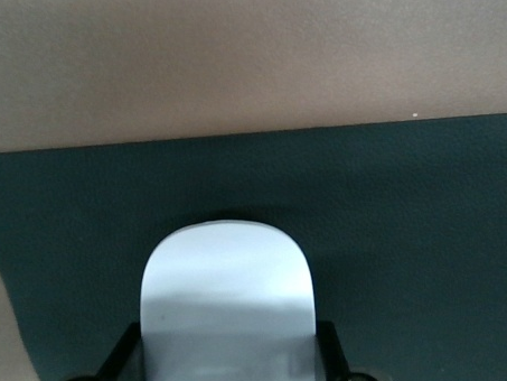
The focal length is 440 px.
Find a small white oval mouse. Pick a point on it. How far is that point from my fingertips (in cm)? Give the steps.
Where the fingertips would meet: pixel (232, 341), depth: about 16.4 cm
Small white oval mouse: pixel (227, 318), depth: about 14.6 cm
Ahead = object depth - fingertip depth = 14.6 - 16.4 = -1.8 cm
Right of the fingertips: about 0.0 cm
Down from the fingertips: about -1.5 cm
Total distance = sqrt(ahead^2 + right^2 + down^2) = sqrt((-1.8)^2 + 0.0^2 + (-1.5)^2) = 2.3 cm
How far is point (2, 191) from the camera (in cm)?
14.7
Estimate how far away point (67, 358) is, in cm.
17.6
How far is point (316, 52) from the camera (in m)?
0.14
